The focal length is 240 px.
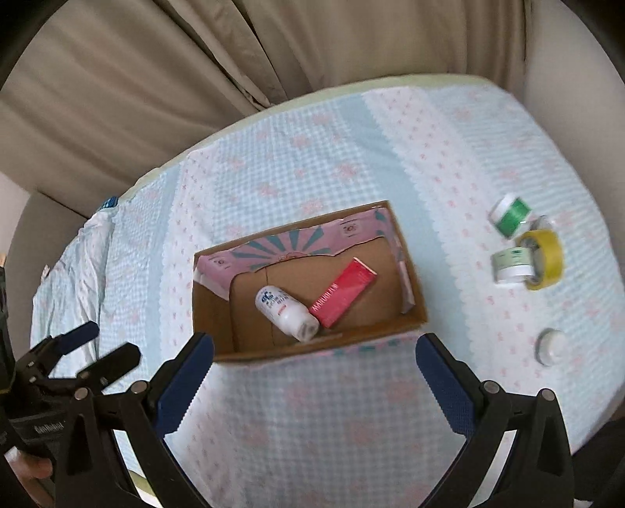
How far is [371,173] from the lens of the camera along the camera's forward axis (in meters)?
0.43

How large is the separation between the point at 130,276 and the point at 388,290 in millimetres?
675

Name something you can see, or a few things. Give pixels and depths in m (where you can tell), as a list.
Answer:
- yellow tape roll [545,254]
- white bottle [286,308]: 0.323 m
- small white jar [512,267]: 0.257 m
- white lid [551,345]
- green-labelled jar [511,215]: 0.277 m
- open cardboard box [312,347]: 0.266 m

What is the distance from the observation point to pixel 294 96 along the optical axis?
709 millimetres

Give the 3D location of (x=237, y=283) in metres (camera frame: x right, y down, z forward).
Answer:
(-0.138, 0.032, 0.429)

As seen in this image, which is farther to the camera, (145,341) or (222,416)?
(145,341)

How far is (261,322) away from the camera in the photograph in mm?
391

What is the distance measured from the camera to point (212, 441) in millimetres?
337

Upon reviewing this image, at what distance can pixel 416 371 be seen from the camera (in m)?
0.30

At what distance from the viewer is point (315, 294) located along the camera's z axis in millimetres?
382

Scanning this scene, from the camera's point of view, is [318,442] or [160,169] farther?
[160,169]

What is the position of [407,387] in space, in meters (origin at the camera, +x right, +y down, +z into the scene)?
(0.140, 0.177, 0.297)

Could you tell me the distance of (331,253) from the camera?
386 millimetres

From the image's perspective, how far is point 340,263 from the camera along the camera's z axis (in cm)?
38.7

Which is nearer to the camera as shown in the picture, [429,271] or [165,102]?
[429,271]

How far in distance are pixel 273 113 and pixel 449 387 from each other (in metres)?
0.72

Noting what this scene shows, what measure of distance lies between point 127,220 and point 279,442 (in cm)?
82.6

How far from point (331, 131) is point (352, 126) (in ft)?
0.17
